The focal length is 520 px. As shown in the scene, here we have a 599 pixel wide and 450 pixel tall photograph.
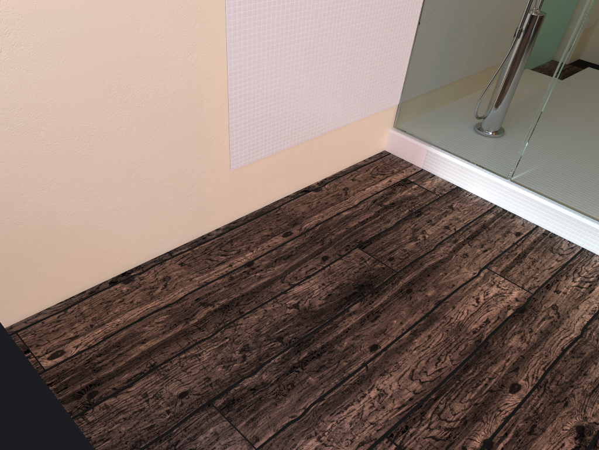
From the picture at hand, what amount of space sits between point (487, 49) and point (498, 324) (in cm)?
115

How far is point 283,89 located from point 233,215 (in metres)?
0.56

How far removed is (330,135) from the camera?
237 centimetres

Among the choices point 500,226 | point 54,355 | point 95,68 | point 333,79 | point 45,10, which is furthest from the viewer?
point 500,226

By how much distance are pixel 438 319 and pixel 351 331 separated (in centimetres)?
33

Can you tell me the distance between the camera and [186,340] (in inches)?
67.6

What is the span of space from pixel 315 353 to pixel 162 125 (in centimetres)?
89

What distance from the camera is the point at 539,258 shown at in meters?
2.16

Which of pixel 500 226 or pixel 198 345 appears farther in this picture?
pixel 500 226

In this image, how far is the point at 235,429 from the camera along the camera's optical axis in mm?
1498

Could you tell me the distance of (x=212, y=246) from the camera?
208 centimetres

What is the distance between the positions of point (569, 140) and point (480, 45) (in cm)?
54

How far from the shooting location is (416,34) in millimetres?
2377

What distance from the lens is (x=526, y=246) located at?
7.26 ft

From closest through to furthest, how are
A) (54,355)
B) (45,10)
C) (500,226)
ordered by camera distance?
(45,10) < (54,355) < (500,226)

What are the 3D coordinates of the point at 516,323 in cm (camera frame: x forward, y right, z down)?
(187, 78, 28)

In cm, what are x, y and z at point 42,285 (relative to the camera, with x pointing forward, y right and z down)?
(171, -85, 13)

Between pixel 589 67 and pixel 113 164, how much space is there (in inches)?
68.2

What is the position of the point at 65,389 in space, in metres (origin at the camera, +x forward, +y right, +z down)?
(1.55, -0.70, 0.43)

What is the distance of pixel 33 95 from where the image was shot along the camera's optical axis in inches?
52.8

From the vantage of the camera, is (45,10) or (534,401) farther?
(534,401)

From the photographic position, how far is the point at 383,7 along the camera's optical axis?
2121 mm
